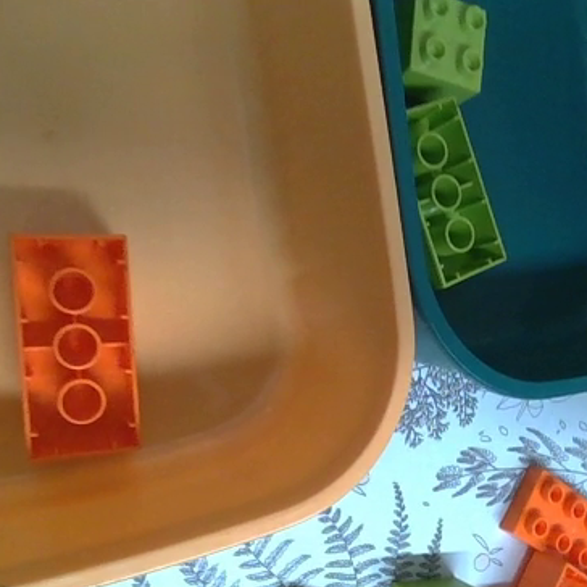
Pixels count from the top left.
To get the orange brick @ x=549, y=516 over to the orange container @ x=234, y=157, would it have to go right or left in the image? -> left
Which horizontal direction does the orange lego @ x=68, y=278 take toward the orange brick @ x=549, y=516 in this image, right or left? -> right
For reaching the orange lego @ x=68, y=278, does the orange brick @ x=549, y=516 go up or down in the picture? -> up
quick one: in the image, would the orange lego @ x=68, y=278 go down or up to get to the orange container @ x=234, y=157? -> up
